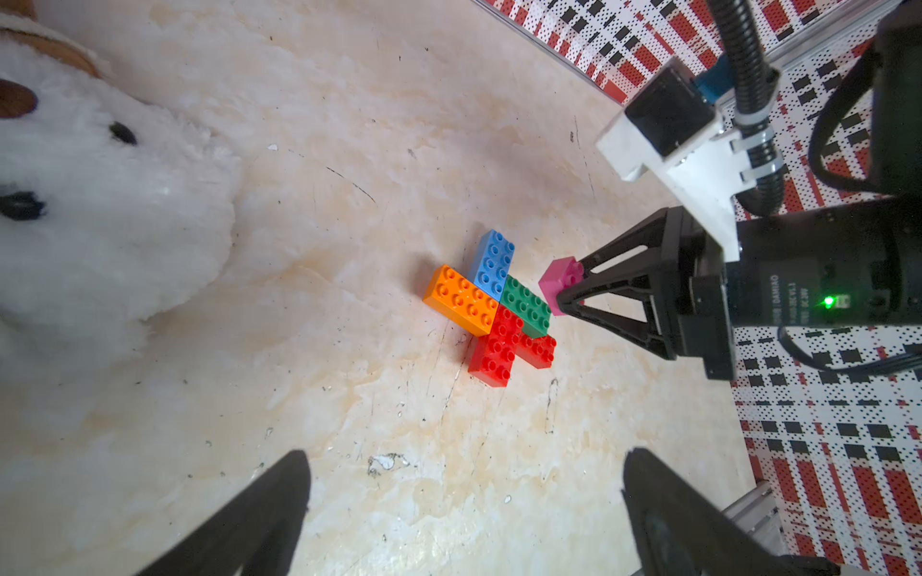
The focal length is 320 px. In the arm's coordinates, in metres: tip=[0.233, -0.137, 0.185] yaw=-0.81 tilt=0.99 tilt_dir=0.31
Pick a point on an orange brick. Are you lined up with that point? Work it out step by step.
Orange brick: at (453, 296)
Going straight down, the gripper lands at: (327, 442)
Gap right in the image ≈ 0.075 m
Gap up in the image ≈ 0.104 m
Image right, in the arm's axes = (cos(yaw), sin(yaw)) = (cos(-0.81), sin(-0.81)) = (0.689, -0.724)
Image up, in the arm's axes = (-sin(yaw), cos(yaw)) = (0.724, 0.689)
Move = gap right × image right + gap up × image up = 0.075 × (0.689, -0.724) + 0.104 × (0.724, 0.689) = (0.127, 0.017) m
Target = tip + move = (0.233, -0.137) + (0.127, 0.017) = (0.360, -0.120) m
Distance to move = √(0.127² + 0.017²) = 0.128 m
Lined up (within 0.02 m)? 0.128 ≥ 0.02, so no
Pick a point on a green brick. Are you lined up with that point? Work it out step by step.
Green brick: at (520, 298)
Going straight down, the gripper lands at: (327, 442)
Gap right in the image ≈ 0.152 m
Gap up in the image ≈ 0.118 m
Image right, in the arm's axes = (cos(yaw), sin(yaw)) = (cos(-0.81), sin(-0.81)) = (0.689, -0.724)
Image up, in the arm's axes = (-sin(yaw), cos(yaw)) = (0.724, 0.689)
Move = gap right × image right + gap up × image up = 0.152 × (0.689, -0.724) + 0.118 × (0.724, 0.689) = (0.190, -0.029) m
Target = tip + move = (0.233, -0.137) + (0.190, -0.029) = (0.423, -0.166) m
Distance to move = √(0.190² + (-0.029)²) = 0.192 m
Lined up (within 0.02 m)? 0.192 ≥ 0.02, so no
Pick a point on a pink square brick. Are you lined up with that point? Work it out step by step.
Pink square brick: at (564, 270)
Going straight down, the gripper lands at: (327, 442)
Gap right in the image ≈ 0.127 m
Gap up in the image ≈ 0.112 m
Image right, in the arm's axes = (cos(yaw), sin(yaw)) = (cos(-0.81), sin(-0.81)) = (0.689, -0.724)
Image up, in the arm's axes = (-sin(yaw), cos(yaw)) = (0.724, 0.689)
Move = gap right × image right + gap up × image up = 0.127 × (0.689, -0.724) + 0.112 × (0.724, 0.689) = (0.169, -0.015) m
Target = tip + move = (0.233, -0.137) + (0.169, -0.015) = (0.402, -0.152) m
Distance to move = √(0.169² + (-0.015)²) = 0.170 m
Lined up (within 0.02 m)? 0.170 ≥ 0.02, so no
